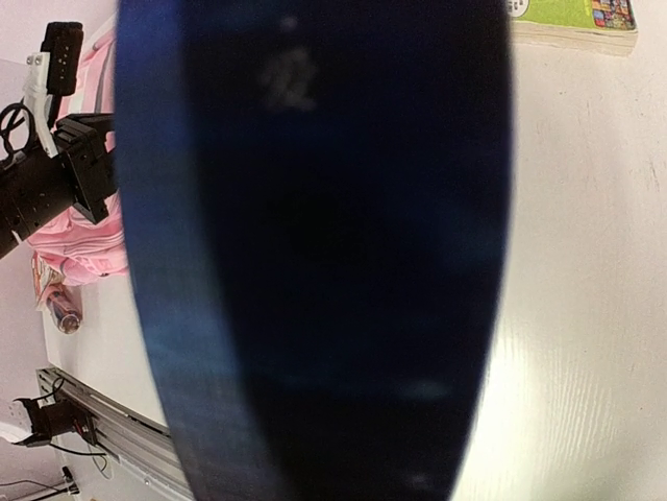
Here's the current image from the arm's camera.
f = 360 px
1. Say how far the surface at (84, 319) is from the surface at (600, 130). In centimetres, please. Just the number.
70.6
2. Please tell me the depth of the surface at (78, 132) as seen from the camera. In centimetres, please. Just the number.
20.1
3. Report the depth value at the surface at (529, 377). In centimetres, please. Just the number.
20.5
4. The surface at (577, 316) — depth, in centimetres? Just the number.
19.0
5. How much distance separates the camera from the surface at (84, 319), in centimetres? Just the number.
50.9
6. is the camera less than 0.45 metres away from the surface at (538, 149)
yes
